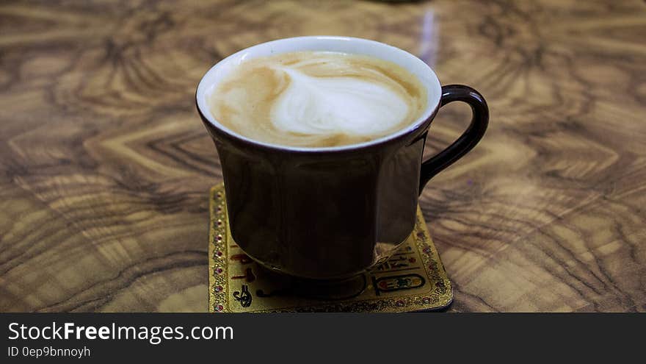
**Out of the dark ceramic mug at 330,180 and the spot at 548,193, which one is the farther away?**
The spot at 548,193

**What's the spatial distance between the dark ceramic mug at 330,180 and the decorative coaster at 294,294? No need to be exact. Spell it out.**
Six centimetres

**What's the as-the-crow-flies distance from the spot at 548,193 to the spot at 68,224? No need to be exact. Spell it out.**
Twenty centimetres

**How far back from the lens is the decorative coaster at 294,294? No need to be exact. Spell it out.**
Thirty-seven centimetres

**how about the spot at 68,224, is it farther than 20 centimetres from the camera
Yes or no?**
Yes

